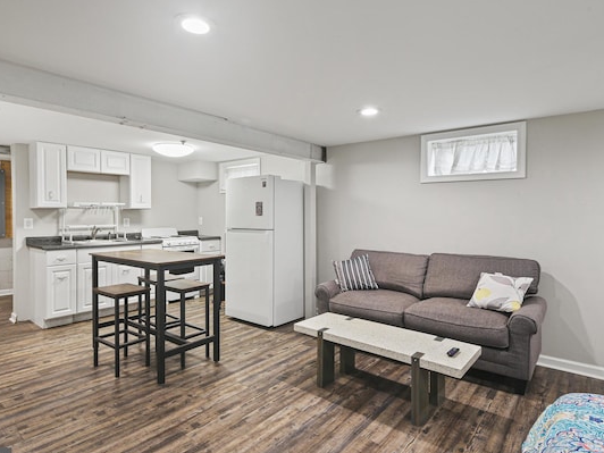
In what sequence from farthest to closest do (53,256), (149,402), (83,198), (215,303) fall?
(83,198) → (53,256) → (215,303) → (149,402)

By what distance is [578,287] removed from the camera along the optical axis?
3.25m

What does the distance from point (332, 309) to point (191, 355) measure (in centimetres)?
145

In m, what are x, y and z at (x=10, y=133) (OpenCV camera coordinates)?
(-3.22, -1.03, 4.04)

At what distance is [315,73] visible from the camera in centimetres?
232

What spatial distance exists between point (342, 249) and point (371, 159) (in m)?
1.19

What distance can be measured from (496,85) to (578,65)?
460 mm

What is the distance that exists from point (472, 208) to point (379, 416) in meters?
2.31

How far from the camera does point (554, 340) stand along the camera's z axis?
3.36 metres

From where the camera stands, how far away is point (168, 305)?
17.3ft

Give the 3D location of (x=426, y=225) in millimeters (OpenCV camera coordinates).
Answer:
(1376, -11, 4101)

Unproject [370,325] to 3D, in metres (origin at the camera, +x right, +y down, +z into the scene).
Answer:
(0.55, 0.80, 2.97)

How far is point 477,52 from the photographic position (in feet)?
6.68

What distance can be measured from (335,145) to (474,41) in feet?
9.60

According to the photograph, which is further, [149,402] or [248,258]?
[248,258]

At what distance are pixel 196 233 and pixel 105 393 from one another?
4.06 m

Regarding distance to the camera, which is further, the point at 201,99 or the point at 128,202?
the point at 128,202

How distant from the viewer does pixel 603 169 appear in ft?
10.3

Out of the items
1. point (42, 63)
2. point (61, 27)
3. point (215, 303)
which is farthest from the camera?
point (215, 303)

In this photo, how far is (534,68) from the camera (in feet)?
7.38

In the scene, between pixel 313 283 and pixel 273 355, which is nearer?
pixel 273 355

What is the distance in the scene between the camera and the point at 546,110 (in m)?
3.15

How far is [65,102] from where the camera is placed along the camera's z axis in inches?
93.1
